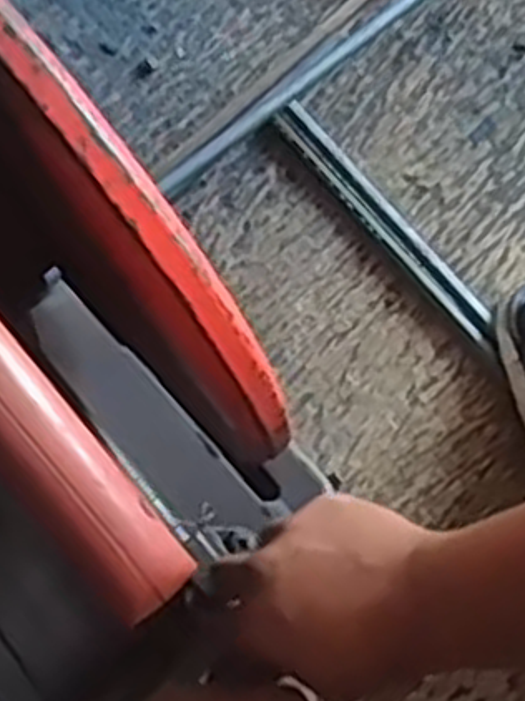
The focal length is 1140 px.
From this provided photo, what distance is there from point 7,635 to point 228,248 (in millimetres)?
303

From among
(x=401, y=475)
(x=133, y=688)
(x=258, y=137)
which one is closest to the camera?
(x=133, y=688)

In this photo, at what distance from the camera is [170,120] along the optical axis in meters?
0.849

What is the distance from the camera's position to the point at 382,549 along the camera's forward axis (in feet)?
1.692

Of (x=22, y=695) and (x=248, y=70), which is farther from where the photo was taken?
(x=248, y=70)

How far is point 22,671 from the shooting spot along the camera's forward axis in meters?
0.653

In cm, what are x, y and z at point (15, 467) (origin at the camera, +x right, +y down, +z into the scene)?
(-8.2, 3.9, 37.8)

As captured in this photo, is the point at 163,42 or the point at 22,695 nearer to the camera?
the point at 22,695

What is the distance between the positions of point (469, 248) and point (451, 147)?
3.29 inches

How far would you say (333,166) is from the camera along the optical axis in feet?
2.684

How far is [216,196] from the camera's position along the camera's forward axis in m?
0.820

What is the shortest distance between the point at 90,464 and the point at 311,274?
43.6 centimetres

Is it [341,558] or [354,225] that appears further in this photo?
[354,225]

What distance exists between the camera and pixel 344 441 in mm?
760

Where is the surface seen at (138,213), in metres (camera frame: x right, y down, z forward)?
(-0.046, -0.051, 0.416)

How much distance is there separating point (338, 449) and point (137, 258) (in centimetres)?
35.9

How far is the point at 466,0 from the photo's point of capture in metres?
0.869

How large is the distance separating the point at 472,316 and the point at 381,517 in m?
0.281

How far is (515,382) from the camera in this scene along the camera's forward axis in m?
0.748

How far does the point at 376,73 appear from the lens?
853 mm

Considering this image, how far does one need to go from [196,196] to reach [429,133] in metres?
0.180

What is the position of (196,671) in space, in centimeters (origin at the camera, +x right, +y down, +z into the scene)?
(-3.7, 17.6, 64.1)

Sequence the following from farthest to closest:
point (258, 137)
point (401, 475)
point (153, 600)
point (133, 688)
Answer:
point (258, 137), point (401, 475), point (133, 688), point (153, 600)
